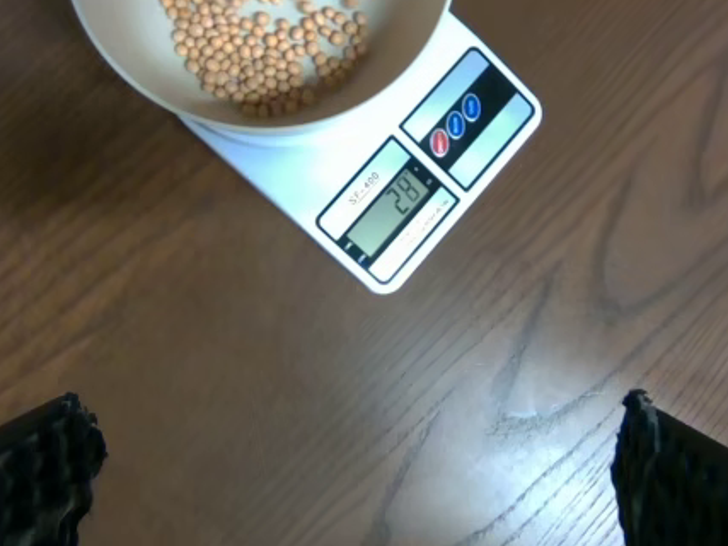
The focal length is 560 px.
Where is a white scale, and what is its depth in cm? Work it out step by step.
Location: (379, 188)
Edge pixels: (285, 211), (457, 19)
Apparent size = √((457 − 285)² + (211 − 19)²) = 258 px
True size ≈ 15.1 cm
Depth = focal length × true size / apparent size = 560 × 15.1 / 258 = 32.8 cm
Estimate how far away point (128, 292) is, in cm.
31.8
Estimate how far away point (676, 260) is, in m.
0.348
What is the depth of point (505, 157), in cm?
33.0
